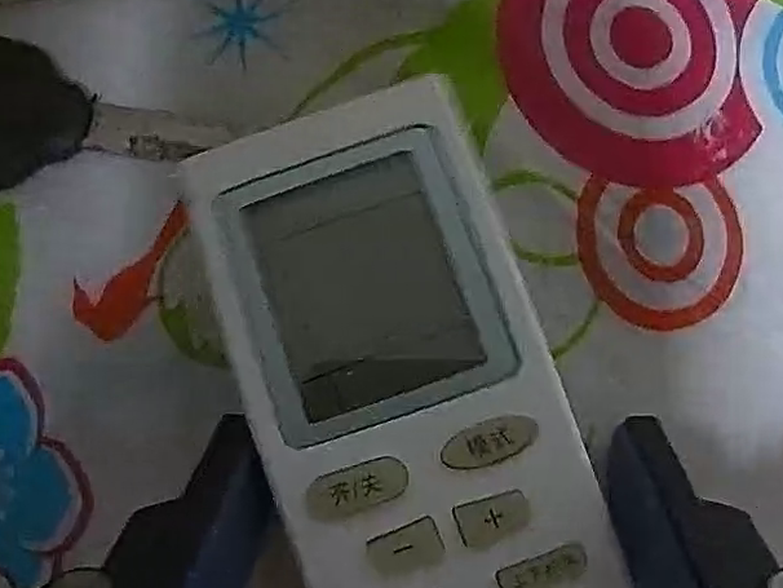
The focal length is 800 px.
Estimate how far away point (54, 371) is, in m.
0.13
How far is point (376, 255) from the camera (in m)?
0.11
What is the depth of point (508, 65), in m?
0.14
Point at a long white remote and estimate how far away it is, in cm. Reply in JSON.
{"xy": [414, 425], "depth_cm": 10.7}
